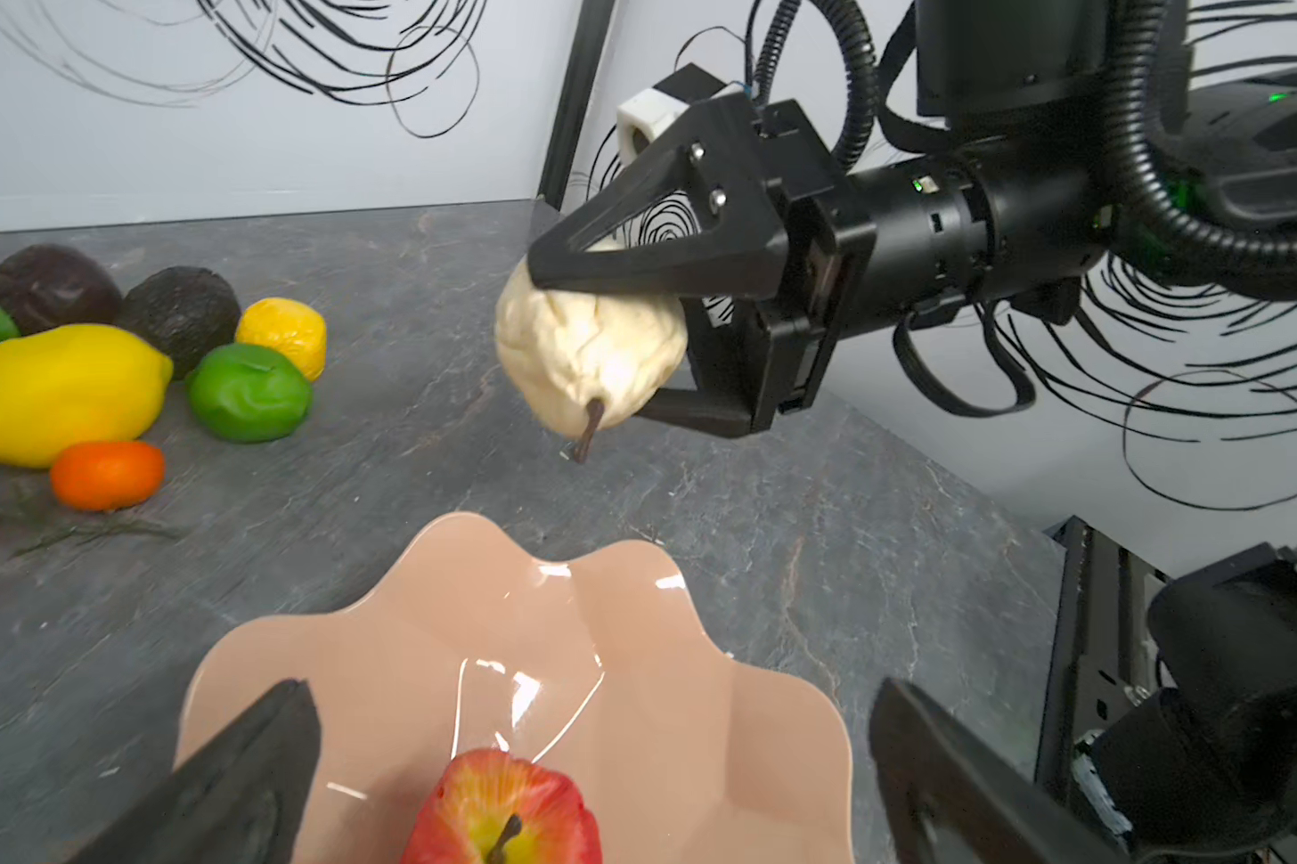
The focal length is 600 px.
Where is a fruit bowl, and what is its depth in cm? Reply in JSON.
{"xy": [558, 662], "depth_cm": 27.6}
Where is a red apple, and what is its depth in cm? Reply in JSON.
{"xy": [504, 833], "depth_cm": 17.7}
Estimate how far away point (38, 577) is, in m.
0.26
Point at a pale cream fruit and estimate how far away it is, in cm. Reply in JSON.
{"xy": [581, 346], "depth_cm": 17.9}
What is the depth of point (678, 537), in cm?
40.1
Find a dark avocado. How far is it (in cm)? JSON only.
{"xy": [183, 305], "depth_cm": 35.8}
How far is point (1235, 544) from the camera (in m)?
0.51
